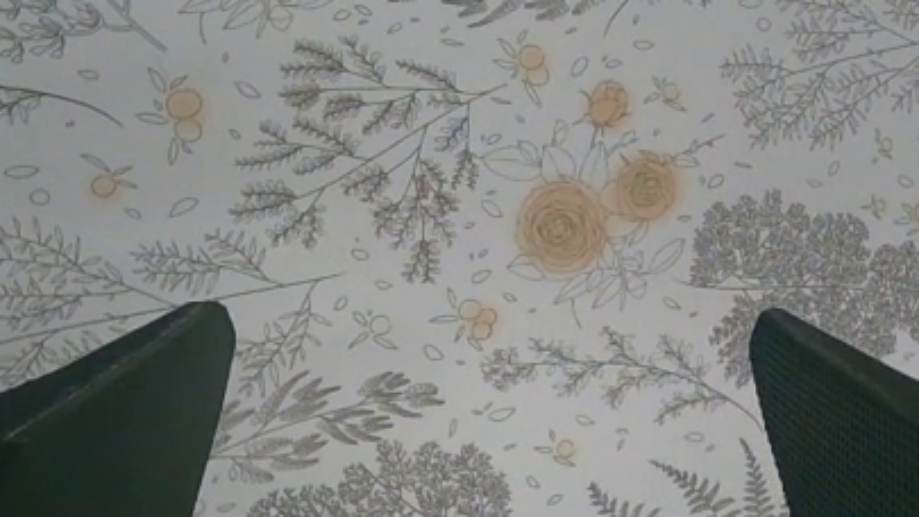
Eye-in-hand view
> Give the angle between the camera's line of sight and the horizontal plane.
78°
